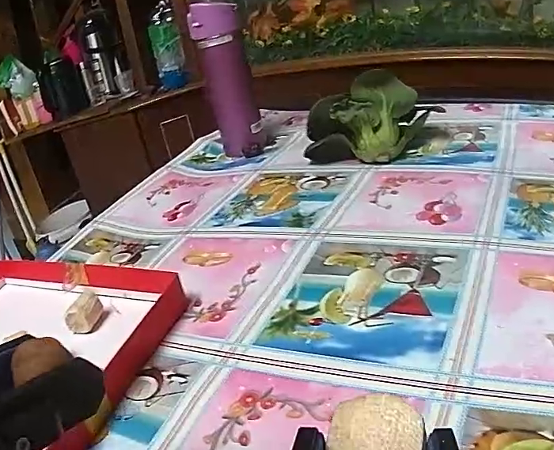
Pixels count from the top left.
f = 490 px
The depth at the spot at pixel (x=18, y=132) is 6.2 ft.
The distance between the lens and the spot at pixel (x=206, y=117) is 5.3 ft.
The estimated distance from the spot at pixel (x=411, y=85) to the spot at pixel (x=142, y=328) is 3.8 ft.
The spot at pixel (x=96, y=258) sits 1.6 ft from the camera.
In this image, the depth of the spot at pixel (x=411, y=85) is roughly 4.2 ft.
Of the spot at pixel (x=142, y=328) and the spot at pixel (x=470, y=2), the one nearer the lens is the spot at pixel (x=142, y=328).
The spot at pixel (x=552, y=128) sits 1.7 ft from the camera.
